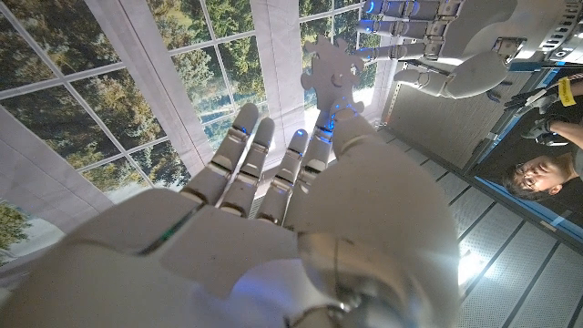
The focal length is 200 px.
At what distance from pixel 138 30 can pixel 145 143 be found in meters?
0.270

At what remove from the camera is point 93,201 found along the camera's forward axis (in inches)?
24.00

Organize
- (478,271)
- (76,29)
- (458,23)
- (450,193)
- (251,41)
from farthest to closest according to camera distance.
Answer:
(450,193) > (478,271) > (251,41) > (76,29) > (458,23)

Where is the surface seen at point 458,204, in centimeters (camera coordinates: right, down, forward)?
(133.5, 25.0, 166.4)

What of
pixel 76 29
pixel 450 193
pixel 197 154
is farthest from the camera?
pixel 450 193

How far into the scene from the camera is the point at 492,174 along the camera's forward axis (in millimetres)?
1681

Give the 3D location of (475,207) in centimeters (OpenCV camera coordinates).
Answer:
(144.8, 26.7, 164.0)

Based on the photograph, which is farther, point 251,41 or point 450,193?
point 450,193

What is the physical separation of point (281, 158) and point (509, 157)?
181.2cm

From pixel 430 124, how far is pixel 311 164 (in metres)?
2.214

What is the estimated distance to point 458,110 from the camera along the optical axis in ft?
5.505

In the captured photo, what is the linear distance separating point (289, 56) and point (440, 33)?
1.612ft

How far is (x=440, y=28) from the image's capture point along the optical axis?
25.6cm

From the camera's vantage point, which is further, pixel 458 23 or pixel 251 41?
pixel 251 41

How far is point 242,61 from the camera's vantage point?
23.57 inches

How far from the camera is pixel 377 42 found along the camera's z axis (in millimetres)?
827

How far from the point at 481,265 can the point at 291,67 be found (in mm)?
1677

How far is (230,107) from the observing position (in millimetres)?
657

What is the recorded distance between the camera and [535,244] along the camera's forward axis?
1425 millimetres

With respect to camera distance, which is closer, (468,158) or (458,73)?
(458,73)

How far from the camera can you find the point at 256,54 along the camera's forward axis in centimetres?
60.8

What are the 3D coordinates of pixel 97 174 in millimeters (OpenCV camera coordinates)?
(-556, 8, 572)

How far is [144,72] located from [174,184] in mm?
344
